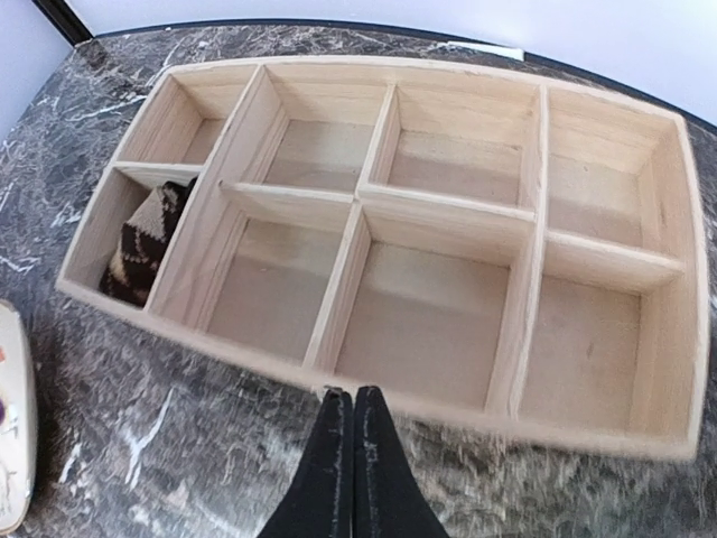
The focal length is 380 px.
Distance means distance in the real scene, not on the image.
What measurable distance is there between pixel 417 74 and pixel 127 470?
275 millimetres

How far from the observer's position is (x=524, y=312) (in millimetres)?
124

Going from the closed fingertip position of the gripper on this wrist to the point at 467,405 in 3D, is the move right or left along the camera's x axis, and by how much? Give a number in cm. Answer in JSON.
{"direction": "right", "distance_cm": 5.4}

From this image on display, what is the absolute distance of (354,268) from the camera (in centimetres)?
17.6

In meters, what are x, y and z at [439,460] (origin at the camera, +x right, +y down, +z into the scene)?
(0.042, 0.086, 0.157)

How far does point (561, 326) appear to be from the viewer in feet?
0.542

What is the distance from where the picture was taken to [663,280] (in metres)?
0.134

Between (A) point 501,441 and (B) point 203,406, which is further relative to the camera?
(B) point 203,406

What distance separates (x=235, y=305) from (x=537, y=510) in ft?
0.610

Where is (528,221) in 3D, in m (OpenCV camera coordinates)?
(0.069, -0.019, 0.135)

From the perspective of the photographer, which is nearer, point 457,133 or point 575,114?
point 575,114

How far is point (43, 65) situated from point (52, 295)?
461 millimetres

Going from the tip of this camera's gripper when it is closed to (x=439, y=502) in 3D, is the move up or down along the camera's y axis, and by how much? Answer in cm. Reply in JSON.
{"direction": "down", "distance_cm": 7.6}

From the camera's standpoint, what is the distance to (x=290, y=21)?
303 mm

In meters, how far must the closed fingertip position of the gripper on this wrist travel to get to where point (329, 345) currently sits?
0.081

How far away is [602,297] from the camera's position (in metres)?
0.165

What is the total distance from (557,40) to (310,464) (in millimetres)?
311

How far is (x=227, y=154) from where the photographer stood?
0.185 meters

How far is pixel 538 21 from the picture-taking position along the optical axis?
0.218m

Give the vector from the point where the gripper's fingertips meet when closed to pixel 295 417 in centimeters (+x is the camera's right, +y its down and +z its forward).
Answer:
(-2.7, 4.2, 9.6)

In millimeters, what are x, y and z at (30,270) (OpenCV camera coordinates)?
(-278, 1, 258)

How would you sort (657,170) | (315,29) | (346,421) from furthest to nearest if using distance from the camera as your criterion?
(315,29)
(657,170)
(346,421)

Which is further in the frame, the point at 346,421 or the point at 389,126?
the point at 389,126

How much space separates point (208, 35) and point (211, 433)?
1.140ft

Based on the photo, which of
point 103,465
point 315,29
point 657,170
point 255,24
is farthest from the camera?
point 255,24

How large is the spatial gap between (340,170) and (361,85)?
0.168ft

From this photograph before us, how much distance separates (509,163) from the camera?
200 millimetres
